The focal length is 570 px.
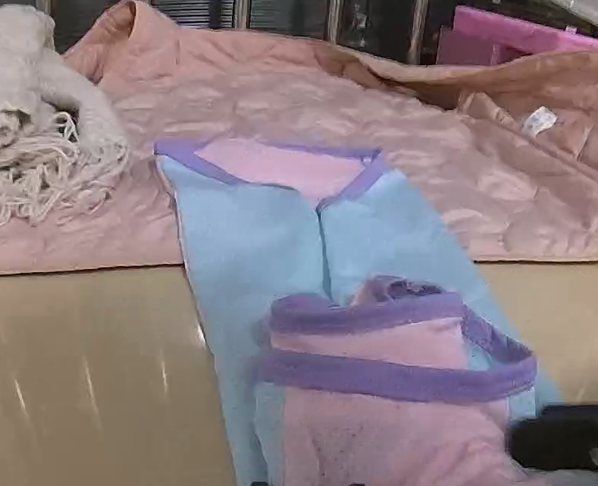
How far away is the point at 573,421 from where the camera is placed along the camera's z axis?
15.2cm

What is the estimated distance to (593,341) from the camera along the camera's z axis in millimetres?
264

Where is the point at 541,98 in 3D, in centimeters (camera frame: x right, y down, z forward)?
(27.6, -17.8, 60.5)

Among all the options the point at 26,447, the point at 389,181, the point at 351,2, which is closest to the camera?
the point at 26,447

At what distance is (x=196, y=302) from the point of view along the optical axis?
264 mm

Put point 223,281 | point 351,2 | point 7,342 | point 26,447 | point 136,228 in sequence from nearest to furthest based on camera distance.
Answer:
point 26,447 < point 7,342 < point 223,281 < point 136,228 < point 351,2

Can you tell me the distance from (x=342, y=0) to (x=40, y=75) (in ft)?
1.695

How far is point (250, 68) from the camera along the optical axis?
0.737 meters

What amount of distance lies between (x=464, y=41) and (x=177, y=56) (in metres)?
0.405

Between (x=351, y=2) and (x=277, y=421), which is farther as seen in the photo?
(x=351, y=2)

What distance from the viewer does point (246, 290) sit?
263mm

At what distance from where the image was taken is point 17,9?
1.451 ft

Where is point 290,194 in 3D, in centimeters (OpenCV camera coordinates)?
(-0.5, -3.1, 35.5)

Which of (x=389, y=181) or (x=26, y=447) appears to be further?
(x=389, y=181)

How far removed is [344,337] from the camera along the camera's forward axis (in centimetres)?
20.6

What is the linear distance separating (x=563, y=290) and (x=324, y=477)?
213 millimetres

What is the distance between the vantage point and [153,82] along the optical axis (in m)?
0.669

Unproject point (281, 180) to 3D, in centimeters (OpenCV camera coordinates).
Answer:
(-1.1, -4.1, 37.2)

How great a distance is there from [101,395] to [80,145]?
201 millimetres

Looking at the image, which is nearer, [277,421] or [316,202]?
[277,421]

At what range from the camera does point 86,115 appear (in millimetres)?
368

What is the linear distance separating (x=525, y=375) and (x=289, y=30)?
715mm

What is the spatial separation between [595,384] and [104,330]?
22.7 centimetres
